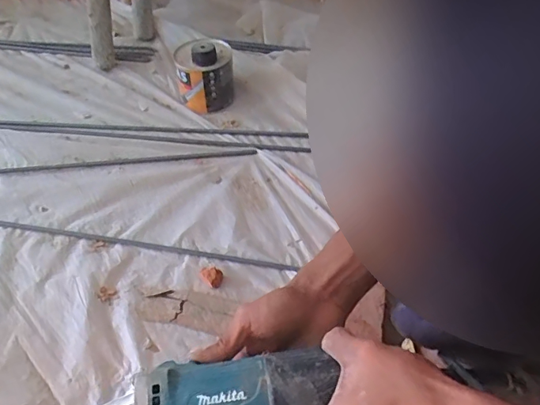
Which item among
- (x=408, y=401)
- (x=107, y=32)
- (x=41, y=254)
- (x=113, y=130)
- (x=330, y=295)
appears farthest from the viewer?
(x=107, y=32)

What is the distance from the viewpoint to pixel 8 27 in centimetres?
101.6

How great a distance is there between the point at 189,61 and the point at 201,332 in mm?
461

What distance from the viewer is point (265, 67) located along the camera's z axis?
33.19 inches

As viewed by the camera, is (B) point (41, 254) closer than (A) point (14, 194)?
Yes

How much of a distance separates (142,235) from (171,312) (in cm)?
13.2

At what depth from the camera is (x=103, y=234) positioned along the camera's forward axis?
62.2 cm

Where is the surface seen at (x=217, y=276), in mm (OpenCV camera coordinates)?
(-66, 92, 561)

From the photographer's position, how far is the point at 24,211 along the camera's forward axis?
0.65 m

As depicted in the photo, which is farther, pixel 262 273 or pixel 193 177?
pixel 193 177

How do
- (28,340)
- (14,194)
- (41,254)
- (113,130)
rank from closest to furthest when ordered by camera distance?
(28,340) < (41,254) < (14,194) < (113,130)

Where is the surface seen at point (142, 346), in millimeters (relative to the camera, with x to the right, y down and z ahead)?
(-145, 164, 508)

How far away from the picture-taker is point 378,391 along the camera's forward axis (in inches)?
11.38

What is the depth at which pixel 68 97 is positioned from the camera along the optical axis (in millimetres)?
836

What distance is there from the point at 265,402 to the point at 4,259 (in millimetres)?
461

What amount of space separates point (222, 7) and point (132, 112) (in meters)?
0.41

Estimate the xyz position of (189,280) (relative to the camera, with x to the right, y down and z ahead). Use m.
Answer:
(-0.102, 0.099, 0.569)

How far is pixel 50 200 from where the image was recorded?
0.66 meters

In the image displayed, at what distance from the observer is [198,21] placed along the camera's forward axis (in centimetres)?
99.6

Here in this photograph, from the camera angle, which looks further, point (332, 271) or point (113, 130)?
point (113, 130)

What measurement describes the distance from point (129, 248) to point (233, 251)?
0.467 ft

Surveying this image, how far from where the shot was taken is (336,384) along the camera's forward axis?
0.31 m

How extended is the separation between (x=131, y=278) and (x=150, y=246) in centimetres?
5.2
